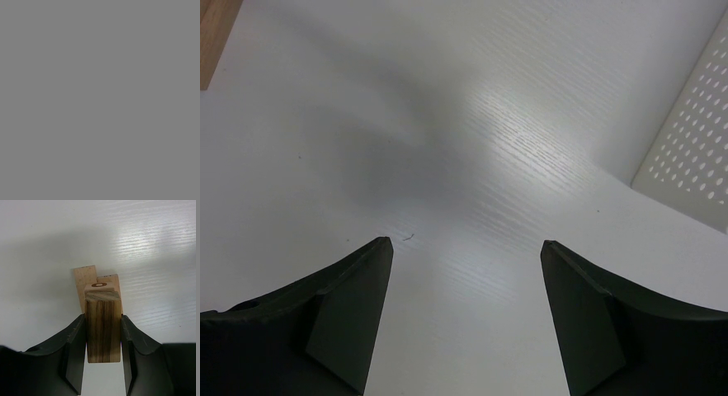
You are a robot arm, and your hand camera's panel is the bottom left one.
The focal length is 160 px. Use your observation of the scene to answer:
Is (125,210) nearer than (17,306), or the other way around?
(125,210)

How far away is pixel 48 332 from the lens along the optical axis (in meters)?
0.219

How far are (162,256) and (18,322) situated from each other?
19.8cm

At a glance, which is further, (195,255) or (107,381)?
(107,381)

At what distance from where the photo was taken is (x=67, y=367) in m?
0.081

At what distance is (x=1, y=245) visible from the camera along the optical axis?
189 millimetres

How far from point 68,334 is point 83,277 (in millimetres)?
97

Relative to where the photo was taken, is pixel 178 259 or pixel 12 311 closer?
pixel 178 259

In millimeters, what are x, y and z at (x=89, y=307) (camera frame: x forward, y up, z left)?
(129, -8, 6)

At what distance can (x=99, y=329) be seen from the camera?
134 millimetres

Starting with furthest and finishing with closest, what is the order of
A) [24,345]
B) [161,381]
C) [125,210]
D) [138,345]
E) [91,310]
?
[24,345] > [125,210] > [91,310] > [138,345] > [161,381]

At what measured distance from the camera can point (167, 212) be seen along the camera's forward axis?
17.1cm

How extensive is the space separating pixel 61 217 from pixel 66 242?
0.027m

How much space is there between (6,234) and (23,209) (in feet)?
0.111

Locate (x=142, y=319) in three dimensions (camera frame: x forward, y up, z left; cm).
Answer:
(20.9, -2.9, -5.9)

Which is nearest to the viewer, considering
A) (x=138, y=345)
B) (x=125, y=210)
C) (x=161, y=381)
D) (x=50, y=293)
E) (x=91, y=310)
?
(x=161, y=381)

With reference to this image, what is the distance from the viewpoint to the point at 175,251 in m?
0.183

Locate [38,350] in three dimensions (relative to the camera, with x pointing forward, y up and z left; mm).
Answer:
(69, -22, 25)

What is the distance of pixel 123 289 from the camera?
0.199m

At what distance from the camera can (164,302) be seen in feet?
0.660

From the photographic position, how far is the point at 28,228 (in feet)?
0.600

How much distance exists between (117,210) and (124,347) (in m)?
0.144

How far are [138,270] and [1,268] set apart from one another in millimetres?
162
